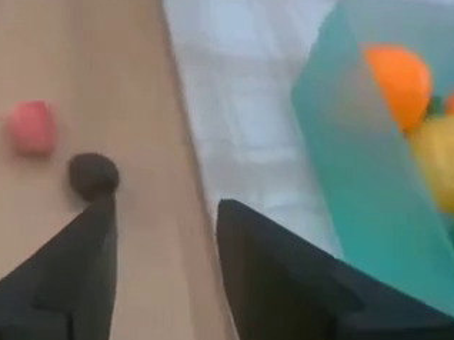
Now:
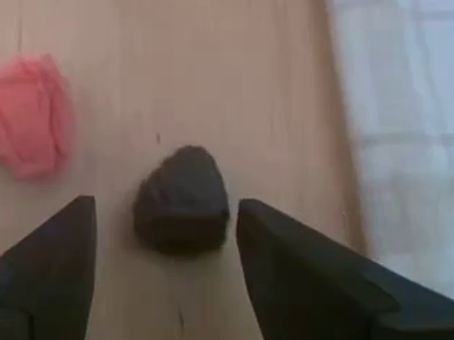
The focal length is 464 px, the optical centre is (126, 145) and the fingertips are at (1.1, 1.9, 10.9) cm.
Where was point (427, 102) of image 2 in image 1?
[233, 127]
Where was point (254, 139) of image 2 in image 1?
[143, 143]
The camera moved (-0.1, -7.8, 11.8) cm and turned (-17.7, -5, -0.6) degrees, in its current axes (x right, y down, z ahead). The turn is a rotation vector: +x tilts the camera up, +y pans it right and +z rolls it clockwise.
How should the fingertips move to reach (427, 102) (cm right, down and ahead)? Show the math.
Same point in image 1: (233, 127)
Lens distortion: small
Corrected for the turn = (233, 127) rotated by (17.7, 5, 0.6) degrees = (286, -24)
Parallax in x = 286 − 427 = -141 px
Pixels from centre = 286 − 126 = 160 px
Depth = (focal length × move right − pixels from centre × move ahead) / parallax = (464 × (-0.1) − 160 × 11.8) / (-141) = (-46.4 − 1888) / (-141) = -1934.4 / (-141) = 13.7 cm
Right of the camera = (x − centre x) × depth / focal length = (427 − 126) × 13.7 / 464 = 8.9 cm
Down from the camera = (y − centre y) × depth / focal length = (102 − 145) × 13.7 / 464 = -1.3 cm
Offset = (right, down, depth) − fingertips = (8.9, -1.3, 13.7) − (1.1, 1.9, 10.9) = (7.8, -3.2, 2.8) cm
Between the fingers? no
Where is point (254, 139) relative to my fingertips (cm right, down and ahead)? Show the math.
Same point in image 1: (143, 143)
Lens distortion: small
Corrected for the turn = (143, 143) rotated by (17.7, 5, 0.6) degrees = (187, -6)
Parallax in y = -6 − 139 = -145 px
Pixels from centre = -6 − 145 = -151 px
Depth = (focal length × move down − pixels from centre × move ahead) / parallax = (464 × (-7.8) − (-151) × 11.8) / (-145) = (-3619.2 − (-1781.8)) / (-145) = -1837.4 / (-145) = 12.7 cm
Right of the camera = (x − centre x) × depth / focal length = (254 − 126) × 12.7 / 464 = 3.5 cm
Down from the camera = (y − centre y) × depth / focal length = (139 − 145) × 12.7 / 464 = -0.2 cm
Offset = (right, down, depth) − fingertips = (3.5, -0.2, 12.7) − (1.1, 1.9, 10.9) = (2.4, -2.1, 1.8) cm
Between the fingers? no
